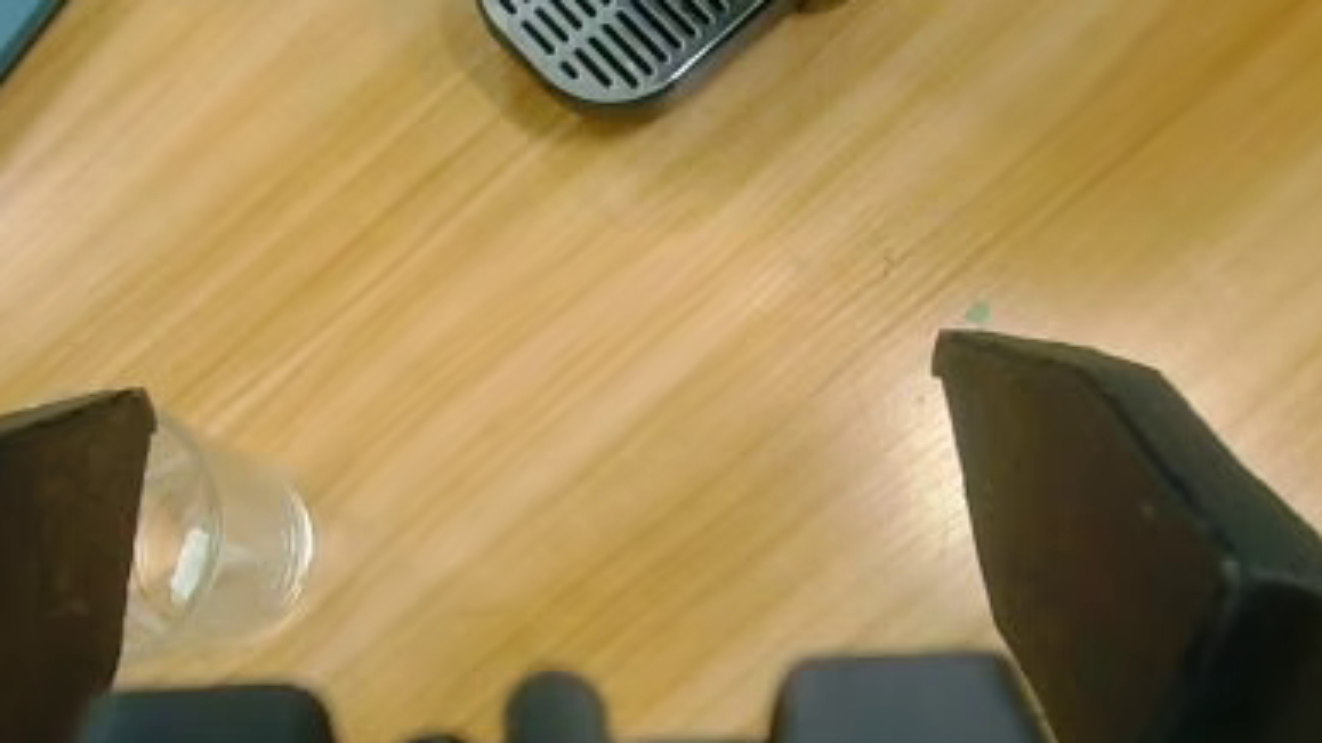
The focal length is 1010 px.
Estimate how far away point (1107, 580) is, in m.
0.091
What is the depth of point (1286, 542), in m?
0.076
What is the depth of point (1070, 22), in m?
0.332
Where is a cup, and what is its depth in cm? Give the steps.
Position in the image: (227, 532)
Opposite edges: (208, 641), (239, 452)
Size in pixels = √((239 − 208)² + (641 − 452)²) = 192 px
Physical size ≈ 5.8 cm
Distance = focal length × physical size / size in pixels = 1010 × 5.8 / 192 = 30.5 cm
